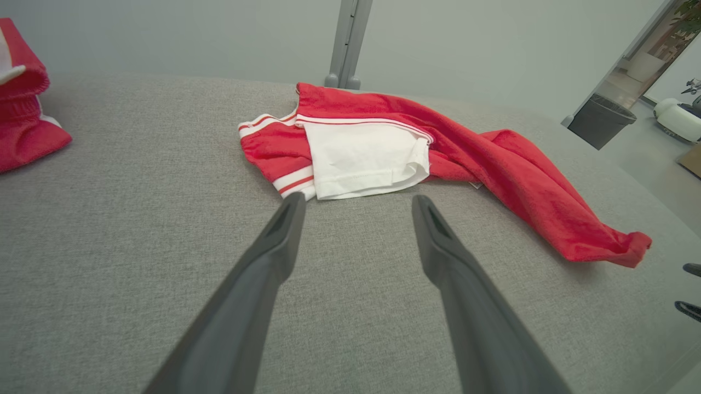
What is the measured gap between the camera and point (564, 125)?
3.734 ft

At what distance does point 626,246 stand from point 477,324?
294 mm

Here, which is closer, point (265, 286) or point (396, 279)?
point (265, 286)

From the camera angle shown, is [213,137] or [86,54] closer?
[213,137]

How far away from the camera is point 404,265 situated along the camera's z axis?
220 millimetres

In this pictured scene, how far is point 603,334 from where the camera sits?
0.232 meters

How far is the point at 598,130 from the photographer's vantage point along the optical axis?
113.5 cm

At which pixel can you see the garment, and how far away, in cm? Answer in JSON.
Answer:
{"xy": [383, 147], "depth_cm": 27.1}

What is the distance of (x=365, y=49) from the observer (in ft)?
2.493

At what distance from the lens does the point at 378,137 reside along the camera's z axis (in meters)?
0.276

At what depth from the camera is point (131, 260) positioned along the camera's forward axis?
0.566 ft

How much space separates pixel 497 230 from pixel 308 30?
663mm

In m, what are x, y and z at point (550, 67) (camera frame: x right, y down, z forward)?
(0.719, -0.439, 0.933)

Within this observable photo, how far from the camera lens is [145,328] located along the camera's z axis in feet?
0.495

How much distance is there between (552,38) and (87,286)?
122.0cm

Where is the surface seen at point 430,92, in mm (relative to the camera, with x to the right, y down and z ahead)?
(272, -330, 907)

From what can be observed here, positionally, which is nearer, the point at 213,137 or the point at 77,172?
the point at 77,172

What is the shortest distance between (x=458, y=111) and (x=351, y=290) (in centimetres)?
39.9

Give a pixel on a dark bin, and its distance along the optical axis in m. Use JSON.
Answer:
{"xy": [602, 120], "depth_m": 1.095}
